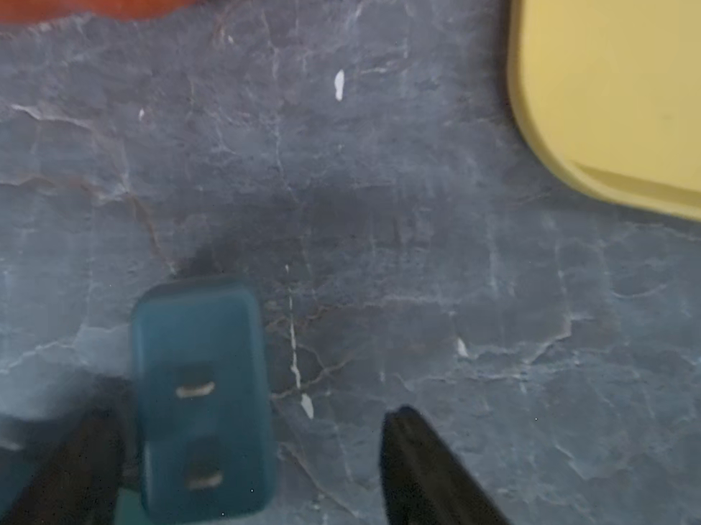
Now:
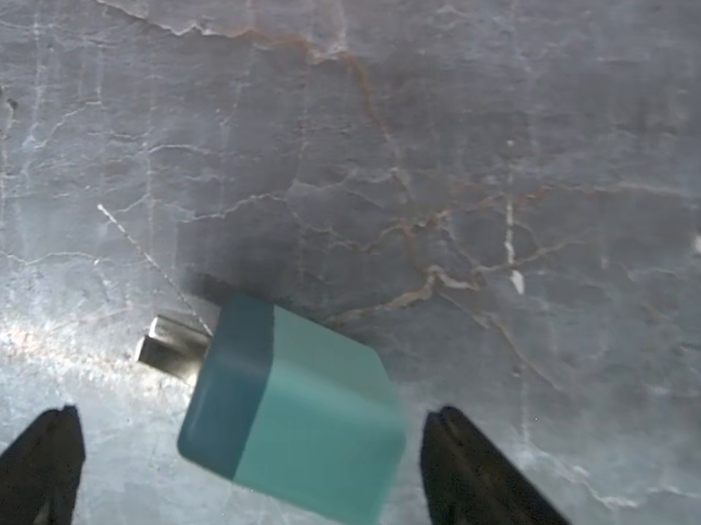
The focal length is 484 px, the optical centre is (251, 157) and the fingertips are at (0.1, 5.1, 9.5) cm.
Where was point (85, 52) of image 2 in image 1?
out of view
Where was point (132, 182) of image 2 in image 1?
out of view
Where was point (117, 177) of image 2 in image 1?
out of view
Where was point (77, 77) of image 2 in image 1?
out of view
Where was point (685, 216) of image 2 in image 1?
[445, 322]
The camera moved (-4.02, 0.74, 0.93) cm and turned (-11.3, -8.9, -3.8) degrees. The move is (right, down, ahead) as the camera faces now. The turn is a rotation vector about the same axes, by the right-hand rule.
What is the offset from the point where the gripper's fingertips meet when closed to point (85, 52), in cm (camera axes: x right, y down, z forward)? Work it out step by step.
Same point in image 1: out of view, so can't triangulate
Depth ≈ 14.4 cm
Right of the camera ≈ -4.9 cm
Down from the camera ≈ -2.9 cm
Offset = (right, down, depth) - fingertips = (-4.9, -2.9, 14.4) - (0.1, 5.1, 9.5) = (-5.0, -8.0, 4.9) cm
Would the fingertips close on that exact spot? no
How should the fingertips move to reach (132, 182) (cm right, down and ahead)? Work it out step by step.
Same point in image 1: out of view, so can't triangulate
Depth ≈ 14.4 cm
Right of the camera = (x - centre x) * depth / focal length = (132 - 251) * 14.4 / 484 = -3.5 cm
Down from the camera = (y - centre y) * depth / focal length = (182 - 157) * 14.4 / 484 = 0.7 cm
Offset = (right, down, depth) - fingertips = (-3.5, 0.7, 14.4) - (0.1, 5.1, 9.5) = (-3.6, -4.4, 4.9) cm
Would the fingertips close on that exact spot? no
